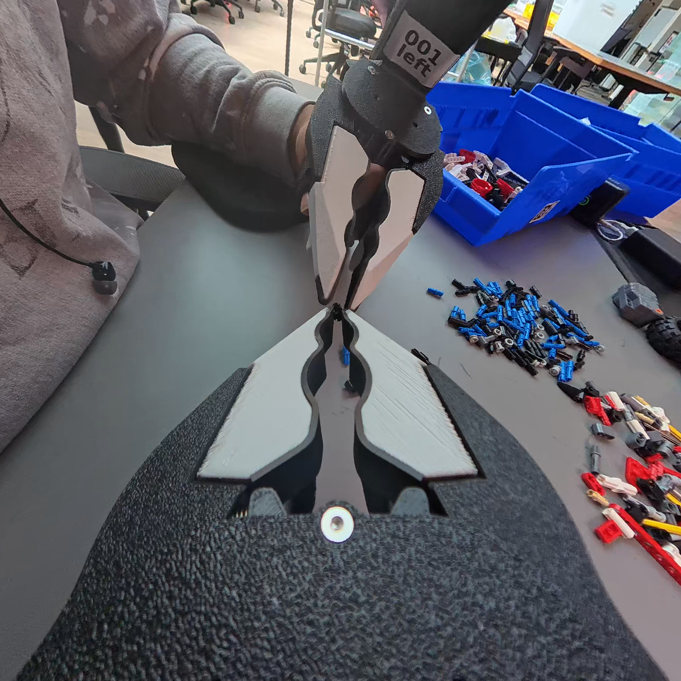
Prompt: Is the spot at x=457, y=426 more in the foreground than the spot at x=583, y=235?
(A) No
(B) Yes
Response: B

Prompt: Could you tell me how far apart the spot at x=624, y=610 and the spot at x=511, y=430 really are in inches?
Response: 4 inches

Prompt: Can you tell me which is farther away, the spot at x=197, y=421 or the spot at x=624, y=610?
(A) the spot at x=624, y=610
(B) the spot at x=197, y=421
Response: A

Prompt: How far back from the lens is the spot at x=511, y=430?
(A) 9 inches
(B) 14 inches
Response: A

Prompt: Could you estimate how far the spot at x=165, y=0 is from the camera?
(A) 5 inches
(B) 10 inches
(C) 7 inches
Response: B

